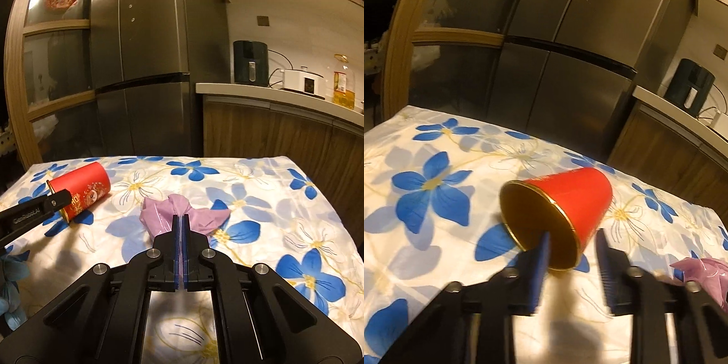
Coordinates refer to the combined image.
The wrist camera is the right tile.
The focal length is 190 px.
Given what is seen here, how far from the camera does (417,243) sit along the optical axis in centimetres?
12.2

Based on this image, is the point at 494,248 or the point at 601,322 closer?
the point at 601,322

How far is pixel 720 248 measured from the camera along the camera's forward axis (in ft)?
0.791

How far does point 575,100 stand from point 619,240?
0.636 meters

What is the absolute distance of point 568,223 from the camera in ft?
0.365

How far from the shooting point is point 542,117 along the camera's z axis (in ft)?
2.694

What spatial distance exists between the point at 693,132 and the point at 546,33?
2.358 feet

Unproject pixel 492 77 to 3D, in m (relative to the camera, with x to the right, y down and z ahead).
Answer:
(-0.324, -0.593, 0.973)

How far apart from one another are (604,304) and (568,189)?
95 mm

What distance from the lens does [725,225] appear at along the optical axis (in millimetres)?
553

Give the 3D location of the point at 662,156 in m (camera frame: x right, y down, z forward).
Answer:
(0.462, -0.110, 0.675)

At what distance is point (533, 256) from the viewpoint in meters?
0.093

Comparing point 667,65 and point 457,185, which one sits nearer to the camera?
point 457,185

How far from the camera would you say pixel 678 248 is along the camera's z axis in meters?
0.195

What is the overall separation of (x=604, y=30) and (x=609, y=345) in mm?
799

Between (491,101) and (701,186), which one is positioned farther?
(491,101)

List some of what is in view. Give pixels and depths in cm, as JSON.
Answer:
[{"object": "flowered tablecloth", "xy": [426, 184], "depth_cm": 17.0}, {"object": "red paper cup", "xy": [573, 200], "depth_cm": 12.5}]

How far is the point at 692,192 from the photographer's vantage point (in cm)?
63.2
